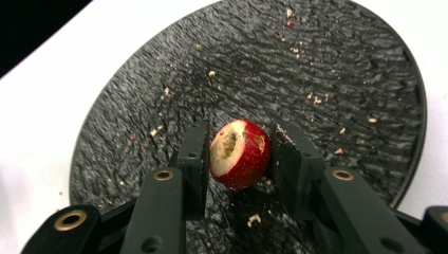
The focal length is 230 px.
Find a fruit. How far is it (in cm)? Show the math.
Pixel: (240, 148)
Endpoints: (222, 182), (258, 125)
Apparent size = sqrt((258 - 222)^2 + (182 - 125)^2) = 67 px
True size ≈ 2.7 cm
Distance = focal length * true size / apparent size = 230 * 2.7 / 67 = 9.3 cm
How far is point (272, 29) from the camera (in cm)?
16.3
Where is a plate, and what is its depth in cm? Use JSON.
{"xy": [315, 68], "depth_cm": 13.3}
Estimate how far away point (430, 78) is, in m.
0.119
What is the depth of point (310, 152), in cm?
7.2
